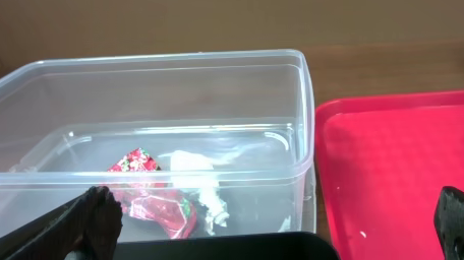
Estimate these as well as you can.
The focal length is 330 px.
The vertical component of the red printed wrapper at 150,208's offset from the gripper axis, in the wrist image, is 0.12 m down.
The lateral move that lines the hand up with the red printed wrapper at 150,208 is 0.09 m to the left.
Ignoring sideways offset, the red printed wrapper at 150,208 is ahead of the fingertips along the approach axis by 0.11 m.
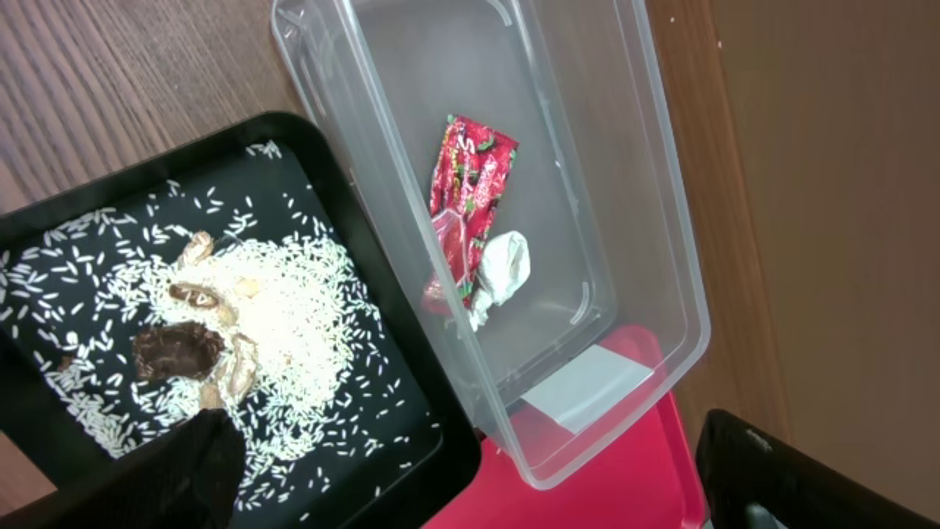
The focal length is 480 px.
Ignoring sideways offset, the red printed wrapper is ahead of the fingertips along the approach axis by 0.26 m.
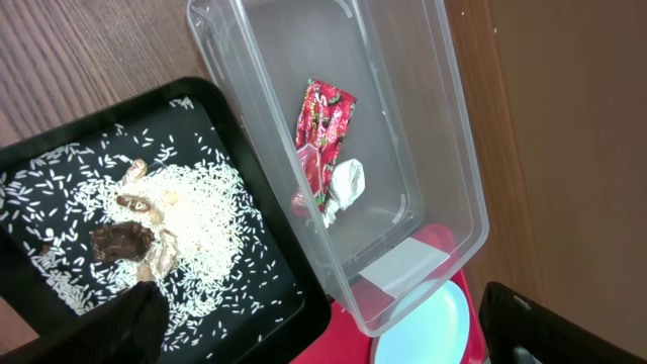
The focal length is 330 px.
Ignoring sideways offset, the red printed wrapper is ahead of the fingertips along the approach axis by 0.26 m.
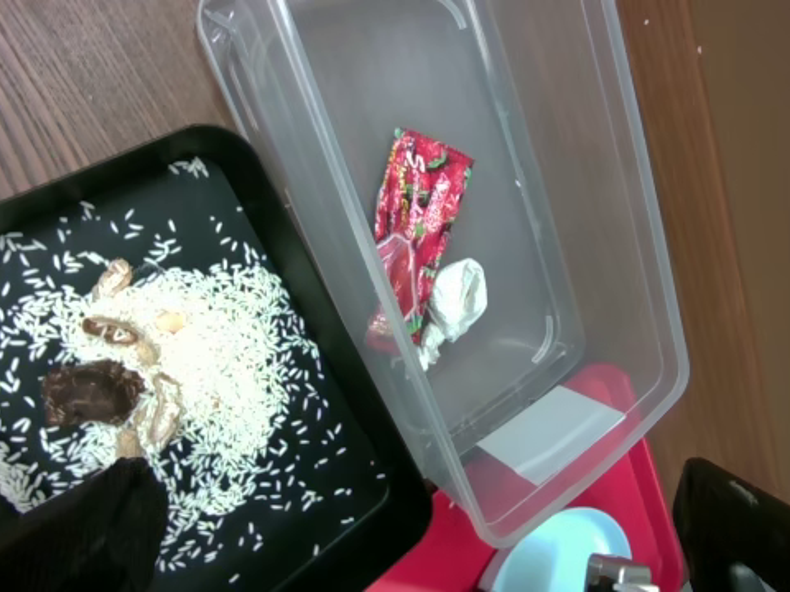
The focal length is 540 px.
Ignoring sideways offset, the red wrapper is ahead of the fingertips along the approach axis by 0.26 m.
